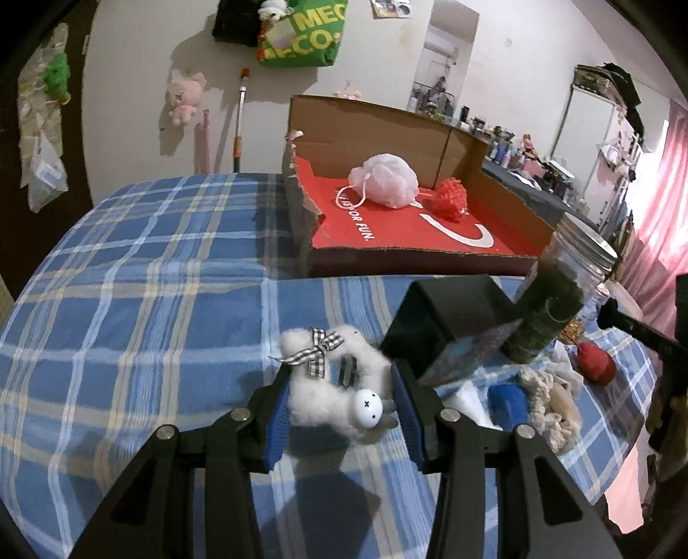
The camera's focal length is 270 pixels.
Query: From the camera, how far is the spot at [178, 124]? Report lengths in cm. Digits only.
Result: 79.1
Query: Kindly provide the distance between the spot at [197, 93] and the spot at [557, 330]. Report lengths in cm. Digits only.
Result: 134.5
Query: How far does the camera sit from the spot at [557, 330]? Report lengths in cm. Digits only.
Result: 15.9
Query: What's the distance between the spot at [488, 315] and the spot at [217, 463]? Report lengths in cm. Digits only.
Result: 13.7
